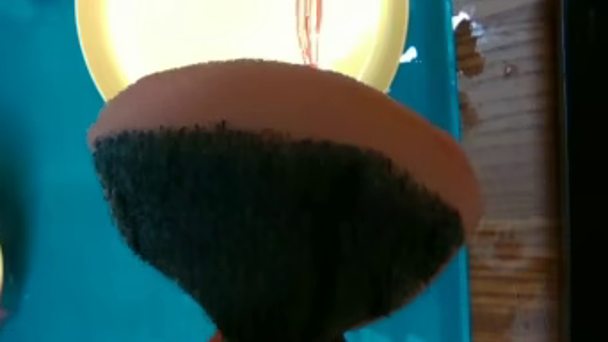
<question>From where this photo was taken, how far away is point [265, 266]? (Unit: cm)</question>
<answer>Its depth is about 7 centimeters.</answer>
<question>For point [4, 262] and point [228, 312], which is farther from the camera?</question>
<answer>That's point [4, 262].</answer>
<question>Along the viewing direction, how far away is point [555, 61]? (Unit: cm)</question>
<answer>Point [555, 61] sits about 31 centimeters away.</answer>
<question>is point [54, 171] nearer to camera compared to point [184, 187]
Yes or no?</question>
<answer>No</answer>
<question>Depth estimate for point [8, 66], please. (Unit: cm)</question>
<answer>36 centimeters.</answer>
